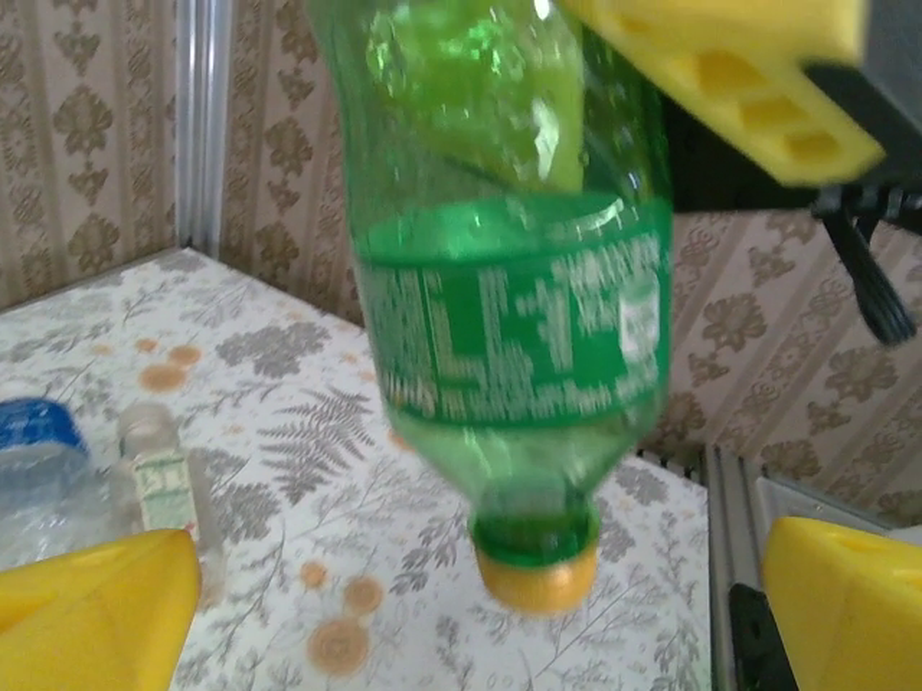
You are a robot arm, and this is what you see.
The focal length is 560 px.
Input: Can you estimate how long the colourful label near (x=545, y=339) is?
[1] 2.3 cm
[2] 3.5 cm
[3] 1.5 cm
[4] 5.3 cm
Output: [4] 5.3 cm
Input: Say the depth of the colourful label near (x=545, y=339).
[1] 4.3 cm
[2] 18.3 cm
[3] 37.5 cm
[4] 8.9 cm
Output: [4] 8.9 cm
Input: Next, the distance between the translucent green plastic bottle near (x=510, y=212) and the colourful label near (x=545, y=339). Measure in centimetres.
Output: 2.0 cm.
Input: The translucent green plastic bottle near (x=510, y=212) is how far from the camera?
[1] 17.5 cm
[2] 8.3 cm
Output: [2] 8.3 cm
